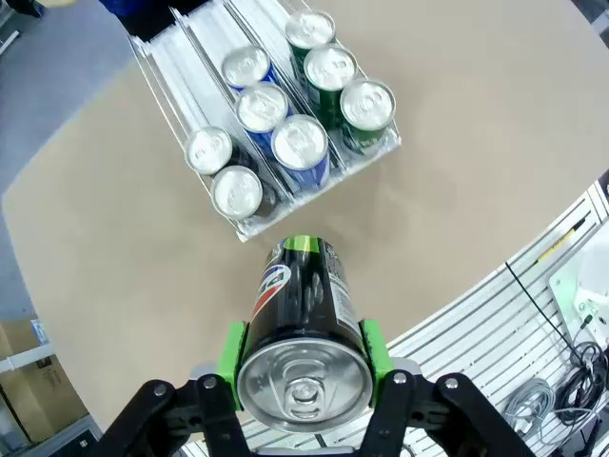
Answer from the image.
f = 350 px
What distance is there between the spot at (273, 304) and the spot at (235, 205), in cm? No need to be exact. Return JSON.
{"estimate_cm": 21}
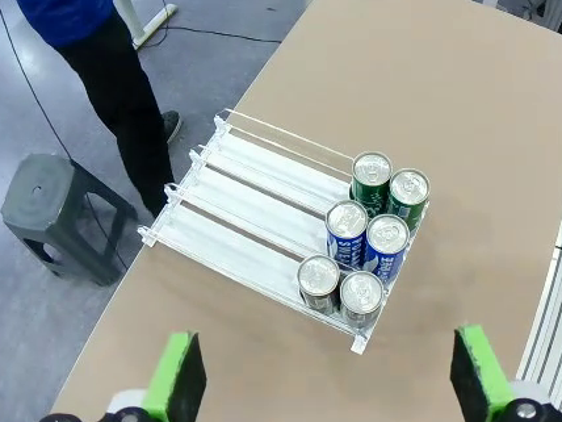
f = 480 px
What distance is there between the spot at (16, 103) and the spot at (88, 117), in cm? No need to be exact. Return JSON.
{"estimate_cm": 51}
